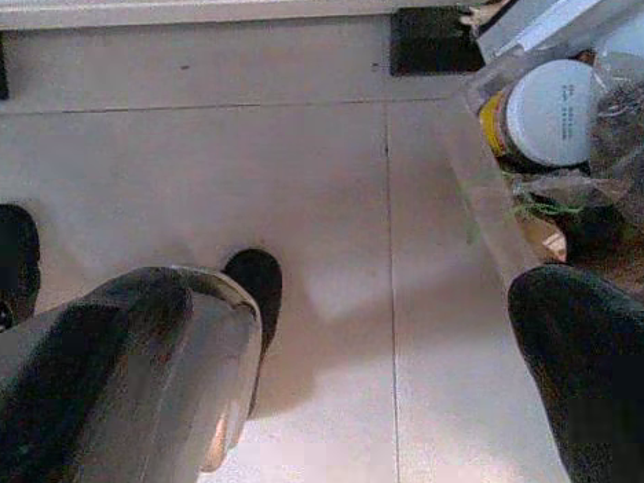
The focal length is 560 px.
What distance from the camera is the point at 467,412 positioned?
63.6cm

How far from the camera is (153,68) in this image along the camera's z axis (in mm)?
588

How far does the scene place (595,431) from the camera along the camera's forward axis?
78 mm

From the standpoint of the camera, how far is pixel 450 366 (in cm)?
63.4

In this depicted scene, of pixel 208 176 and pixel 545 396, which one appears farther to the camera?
pixel 208 176

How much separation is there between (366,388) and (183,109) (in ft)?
1.21

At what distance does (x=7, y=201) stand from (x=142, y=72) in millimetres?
204

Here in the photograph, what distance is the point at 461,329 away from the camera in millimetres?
634

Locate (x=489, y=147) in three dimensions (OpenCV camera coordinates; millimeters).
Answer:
(131, -73, 442)

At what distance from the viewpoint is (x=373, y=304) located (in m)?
0.63

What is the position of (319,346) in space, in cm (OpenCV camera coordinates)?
(-0.3, 11.8, 62.5)

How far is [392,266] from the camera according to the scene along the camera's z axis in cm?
62.8

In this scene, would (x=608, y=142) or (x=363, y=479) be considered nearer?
(x=608, y=142)

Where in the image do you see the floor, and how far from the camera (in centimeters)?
(332, 191), 61.9 centimeters

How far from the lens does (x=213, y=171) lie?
605mm

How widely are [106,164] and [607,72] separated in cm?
48.0

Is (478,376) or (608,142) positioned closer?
(608,142)

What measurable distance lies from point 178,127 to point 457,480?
1.658ft
